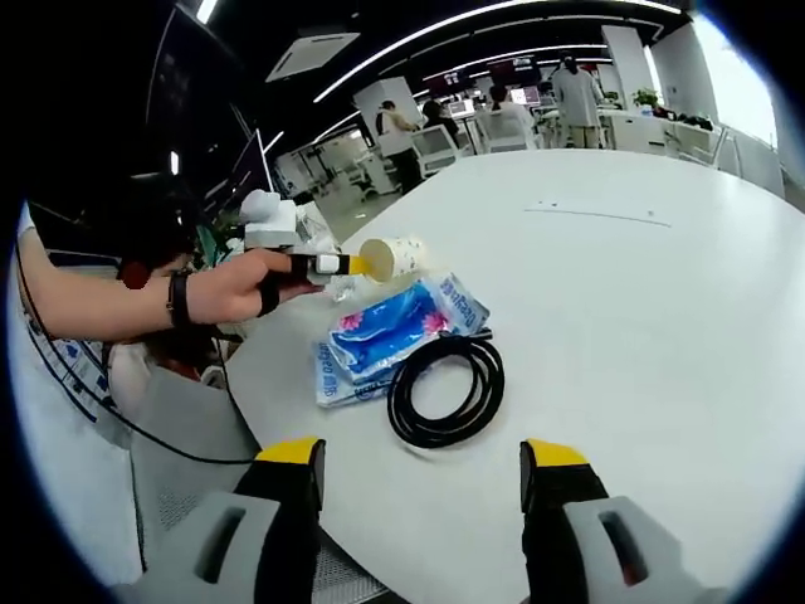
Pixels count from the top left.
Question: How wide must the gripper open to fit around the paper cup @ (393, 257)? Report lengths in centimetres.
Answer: About 5.2 centimetres.

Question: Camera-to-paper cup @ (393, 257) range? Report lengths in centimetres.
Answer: The camera is 33.5 centimetres from the paper cup @ (393, 257).

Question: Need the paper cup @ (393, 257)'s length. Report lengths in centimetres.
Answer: Maybe 8.1 centimetres.

